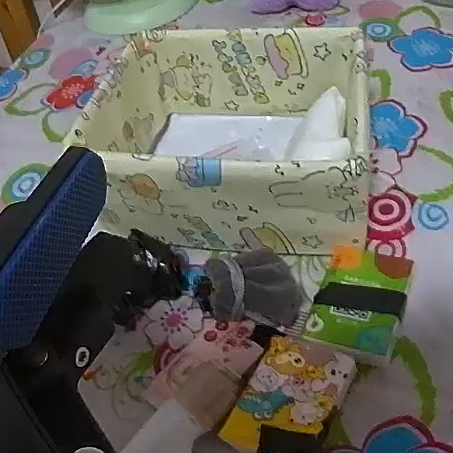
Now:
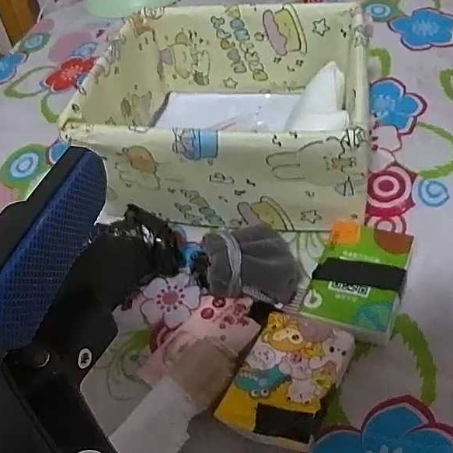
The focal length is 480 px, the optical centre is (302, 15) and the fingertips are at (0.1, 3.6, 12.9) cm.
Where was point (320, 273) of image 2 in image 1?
[322, 297]
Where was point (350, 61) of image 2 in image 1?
[352, 87]
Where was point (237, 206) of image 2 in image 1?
[239, 231]
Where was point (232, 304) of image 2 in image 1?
[235, 327]
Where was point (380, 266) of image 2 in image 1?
[381, 290]
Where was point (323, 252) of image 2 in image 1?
[325, 277]
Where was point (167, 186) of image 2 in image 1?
[170, 212]
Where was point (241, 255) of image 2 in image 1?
[244, 280]
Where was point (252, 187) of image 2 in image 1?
[254, 214]
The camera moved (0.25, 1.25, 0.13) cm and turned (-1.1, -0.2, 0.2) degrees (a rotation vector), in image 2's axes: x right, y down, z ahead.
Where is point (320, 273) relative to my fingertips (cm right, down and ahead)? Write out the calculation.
In image 1: (322, 297)
Lens distortion: too large to triangulate
Estimated depth ≈ 25.3 cm
Right of the camera ≈ 1.1 cm
Down from the camera ≈ 15.1 cm
From the fingertips = (right, down, depth) - fingertips = (1.1, 15.1, 25.3) - (0.1, 3.6, 12.9) = (1.0, 11.5, 12.4) cm
If I closed now, would that point be between the fingertips? no
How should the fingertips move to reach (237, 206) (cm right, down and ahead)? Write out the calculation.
In image 1: (239, 231)
Lens distortion: too large to triangulate
Estimated depth ≈ 29.2 cm
Right of the camera ≈ -4.2 cm
Down from the camera ≈ 12.3 cm
From the fingertips = (right, down, depth) - fingertips = (-4.2, 12.3, 29.2) - (0.1, 3.6, 12.9) = (-4.3, 8.7, 16.3) cm
If I closed now, would that point be between the fingertips? no
